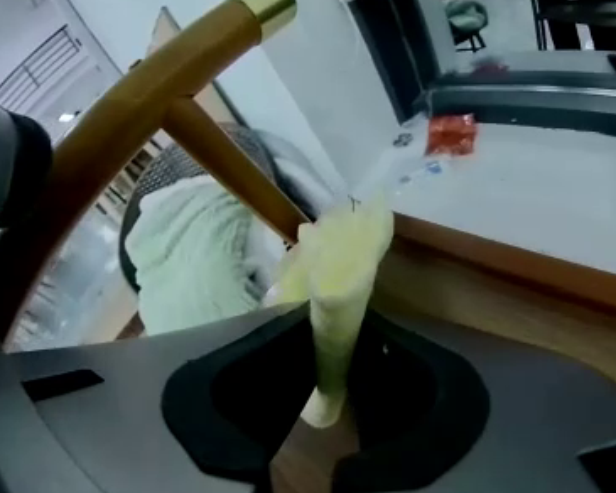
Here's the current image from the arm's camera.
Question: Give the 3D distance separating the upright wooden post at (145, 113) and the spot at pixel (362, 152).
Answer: 54.6 centimetres.

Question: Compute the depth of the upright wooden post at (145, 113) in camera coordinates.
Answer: 8.3 centimetres.

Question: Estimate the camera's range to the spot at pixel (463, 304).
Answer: 10.1 centimetres.

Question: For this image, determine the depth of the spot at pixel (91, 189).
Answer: 8.3 centimetres.

